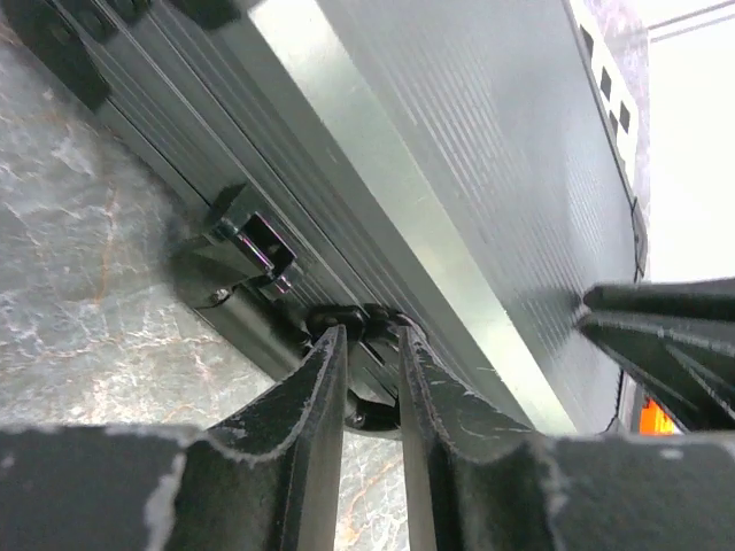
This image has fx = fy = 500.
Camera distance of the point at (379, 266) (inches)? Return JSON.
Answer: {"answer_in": 6.4}
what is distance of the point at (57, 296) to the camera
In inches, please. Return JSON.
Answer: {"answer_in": 6.8}
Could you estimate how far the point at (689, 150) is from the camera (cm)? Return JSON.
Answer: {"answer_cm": 72.9}
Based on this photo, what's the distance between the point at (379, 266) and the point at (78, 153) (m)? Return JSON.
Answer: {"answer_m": 0.116}
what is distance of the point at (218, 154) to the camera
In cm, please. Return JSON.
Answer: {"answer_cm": 15.1}
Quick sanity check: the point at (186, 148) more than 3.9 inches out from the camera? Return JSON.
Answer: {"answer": true}
